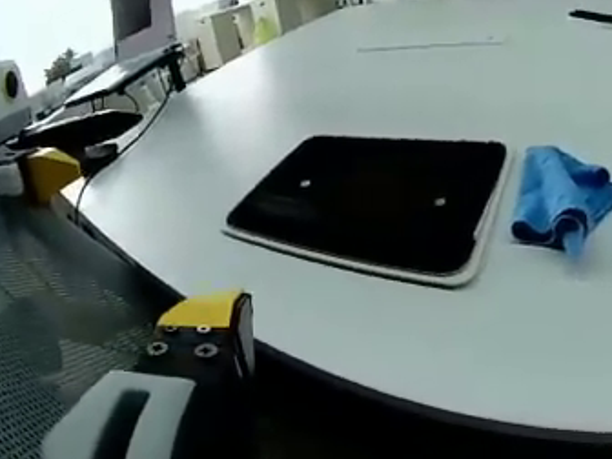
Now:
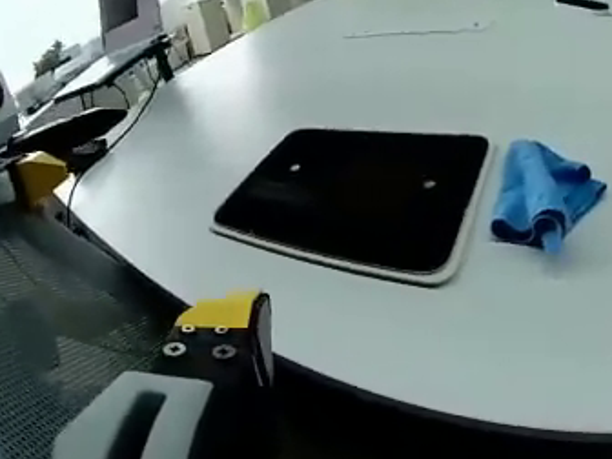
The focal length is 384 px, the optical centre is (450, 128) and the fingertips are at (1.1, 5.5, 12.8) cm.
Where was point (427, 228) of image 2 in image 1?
[444, 231]
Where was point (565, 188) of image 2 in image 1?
[585, 190]
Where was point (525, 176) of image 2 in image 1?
[544, 179]
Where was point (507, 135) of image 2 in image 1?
[524, 142]
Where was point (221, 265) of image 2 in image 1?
[232, 265]
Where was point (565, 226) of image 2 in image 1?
[587, 226]
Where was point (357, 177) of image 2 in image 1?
[374, 182]
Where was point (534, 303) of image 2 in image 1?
[555, 304]
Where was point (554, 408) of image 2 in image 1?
[573, 410]
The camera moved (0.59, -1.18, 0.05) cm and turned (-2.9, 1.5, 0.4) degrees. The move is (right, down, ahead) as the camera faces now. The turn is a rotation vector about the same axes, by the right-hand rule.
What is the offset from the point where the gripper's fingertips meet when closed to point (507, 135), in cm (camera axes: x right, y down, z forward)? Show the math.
In image 1: (524, 142)
Lens distortion: small
With the camera's turn undone = (524, 142) rotated by (2.9, -1.5, -0.4) degrees = (514, 122)
Parallax in y = 122 - 135 = -13 px
Pixels from centre = 122 - 128 = -6 px
Depth = (focal length * move down - pixels from centre * move ahead) / parallax = (384 * (-1.18) - (-6) * 0.05) / (-13) = (-453.12 - (-0.3)) / (-13) = -452.82 / (-13) = 34.8 cm
Right of the camera = (x - centre x) * depth / focal length = (507 - 450) * 34.8 / 384 = 5.2 cm
Down from the camera = (y - centre y) * depth / focal length = (135 - 128) * 34.8 / 384 = 0.6 cm
Offset = (right, down, depth) - fingertips = (5.2, 0.6, 34.8) - (1.1, 5.5, 12.8) = (4.1, -4.9, 22.0) cm
Between the fingers? no
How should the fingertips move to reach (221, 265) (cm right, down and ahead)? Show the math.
In image 1: (232, 265)
Lens distortion: too large to triangulate
Depth ≈ 24.9 cm
Right of the camera ≈ -18.0 cm
Down from the camera ≈ 10.7 cm
Offset = (right, down, depth) - fingertips = (-18.0, 10.7, 24.9) - (1.1, 5.5, 12.8) = (-19.1, 5.2, 12.1) cm
Between the fingers? no
